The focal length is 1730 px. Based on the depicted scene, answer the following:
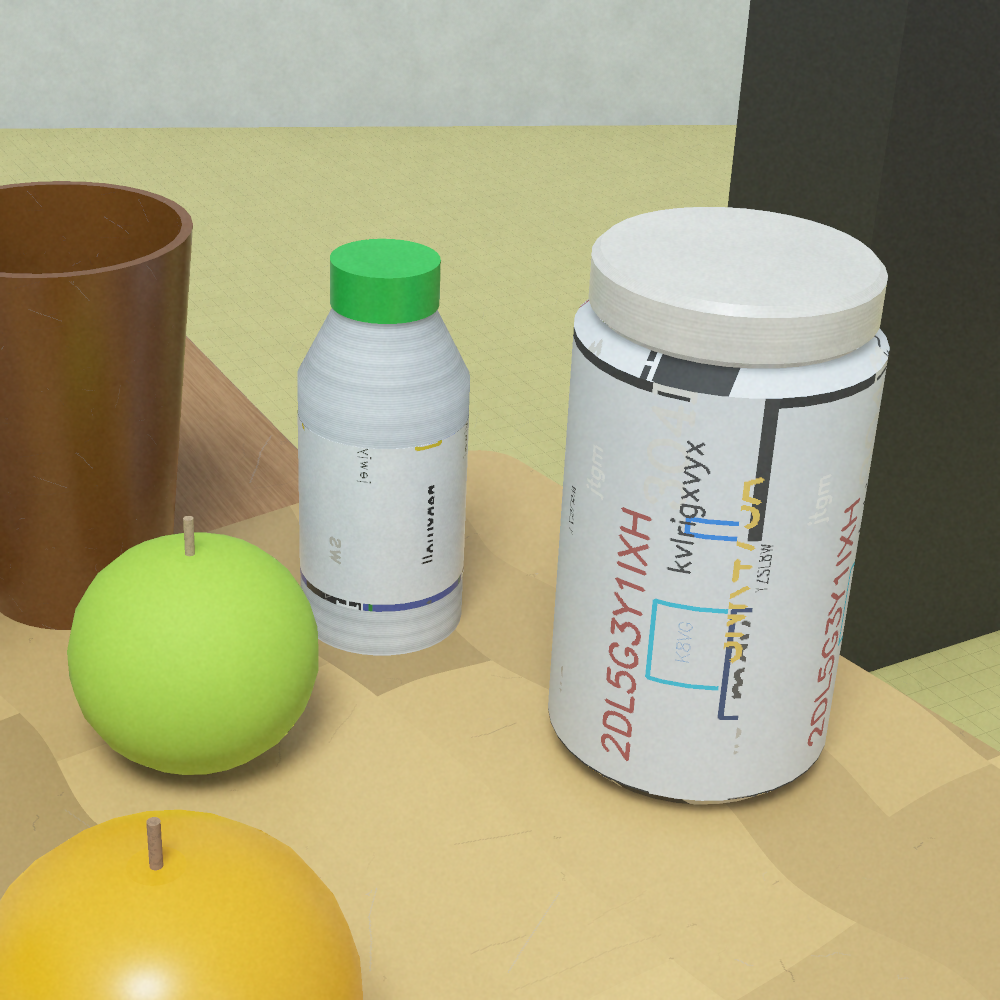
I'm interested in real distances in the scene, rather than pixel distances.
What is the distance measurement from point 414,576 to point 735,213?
0.451ft

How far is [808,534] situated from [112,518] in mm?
200

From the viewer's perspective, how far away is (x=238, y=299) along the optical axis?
2480 mm

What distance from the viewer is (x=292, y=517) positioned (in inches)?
22.41

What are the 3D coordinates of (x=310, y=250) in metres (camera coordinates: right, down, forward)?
(-0.292, -0.385, 2.665)

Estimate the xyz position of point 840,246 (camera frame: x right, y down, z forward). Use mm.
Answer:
(82, -61, 415)

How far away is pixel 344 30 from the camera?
3.159m

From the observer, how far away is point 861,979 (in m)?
0.393

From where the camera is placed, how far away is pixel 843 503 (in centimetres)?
41.0

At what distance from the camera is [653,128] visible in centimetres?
332.1

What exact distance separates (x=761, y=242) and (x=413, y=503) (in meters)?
0.124

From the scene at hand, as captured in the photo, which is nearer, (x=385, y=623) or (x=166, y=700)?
(x=166, y=700)

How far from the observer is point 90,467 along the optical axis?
0.476 meters

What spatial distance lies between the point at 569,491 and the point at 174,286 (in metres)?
0.127

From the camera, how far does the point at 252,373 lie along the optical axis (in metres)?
2.260

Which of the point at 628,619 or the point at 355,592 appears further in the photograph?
the point at 355,592

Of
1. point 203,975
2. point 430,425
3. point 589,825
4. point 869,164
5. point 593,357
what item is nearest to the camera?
point 203,975

